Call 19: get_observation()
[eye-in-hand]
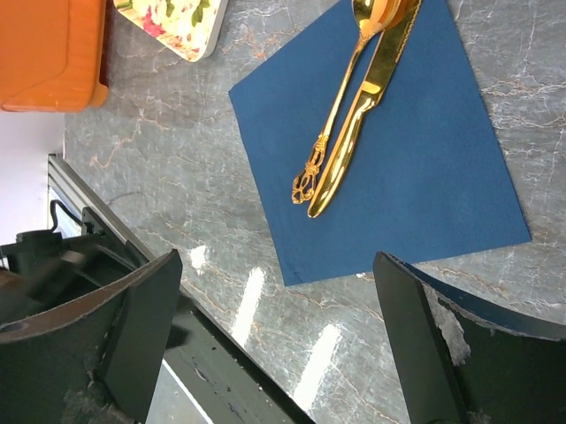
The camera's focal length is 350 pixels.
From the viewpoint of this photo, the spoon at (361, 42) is 246 millimetres away.
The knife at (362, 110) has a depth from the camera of 251 millimetres.
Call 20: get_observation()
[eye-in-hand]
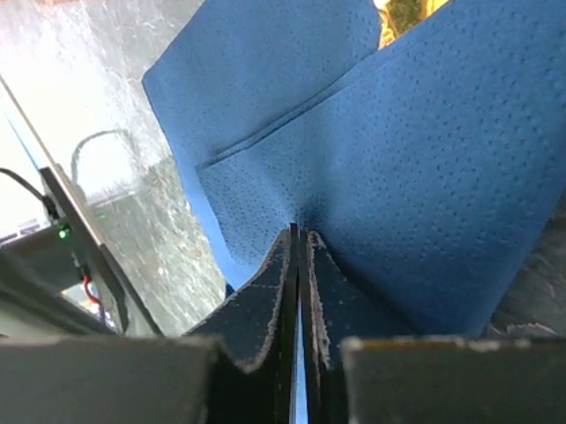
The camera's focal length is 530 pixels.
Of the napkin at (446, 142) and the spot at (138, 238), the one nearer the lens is the napkin at (446, 142).
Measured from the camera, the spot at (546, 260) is 90 millimetres away.
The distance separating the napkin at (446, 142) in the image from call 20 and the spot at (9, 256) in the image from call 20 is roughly 126 millimetres.
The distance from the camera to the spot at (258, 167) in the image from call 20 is 153 millimetres.
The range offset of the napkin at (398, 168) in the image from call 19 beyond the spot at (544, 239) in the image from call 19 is 49 millimetres.
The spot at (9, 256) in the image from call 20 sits 154 millimetres from the camera.
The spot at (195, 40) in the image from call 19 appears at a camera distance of 366 millimetres.
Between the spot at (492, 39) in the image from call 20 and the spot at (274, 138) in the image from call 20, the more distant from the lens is the spot at (274, 138) in the image from call 20.
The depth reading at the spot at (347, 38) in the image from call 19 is 256 millimetres.
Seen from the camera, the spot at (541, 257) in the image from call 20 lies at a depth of 91 millimetres.
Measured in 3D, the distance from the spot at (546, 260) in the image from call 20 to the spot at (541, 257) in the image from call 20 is 1 millimetre.
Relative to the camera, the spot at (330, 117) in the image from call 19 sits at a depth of 271 millimetres.
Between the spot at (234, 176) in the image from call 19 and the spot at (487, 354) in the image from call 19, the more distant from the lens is the spot at (234, 176) in the image from call 19.
